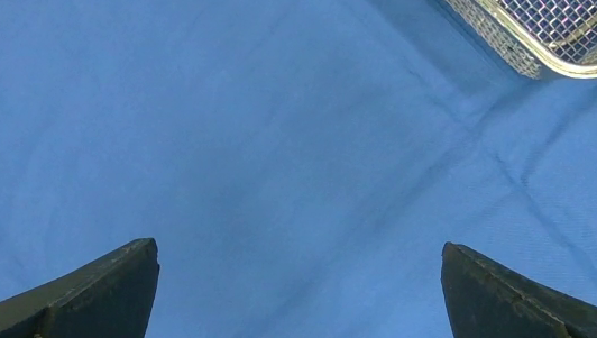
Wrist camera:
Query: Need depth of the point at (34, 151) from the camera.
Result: 36.6 centimetres
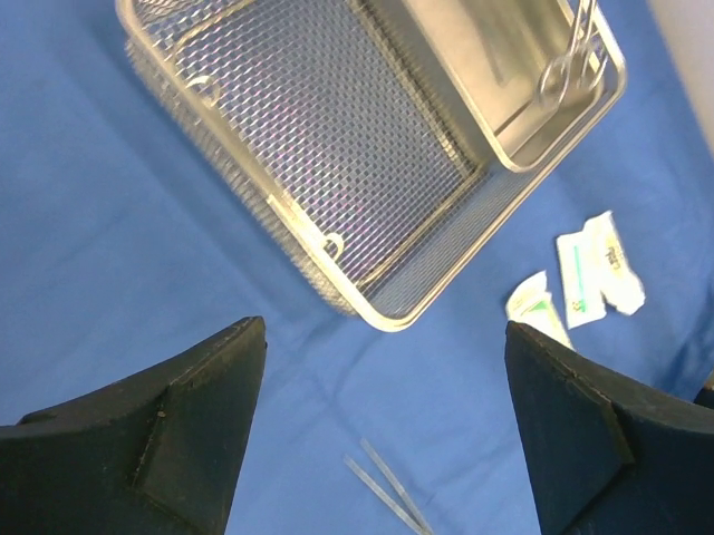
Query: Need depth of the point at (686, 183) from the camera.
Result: 57.0 centimetres
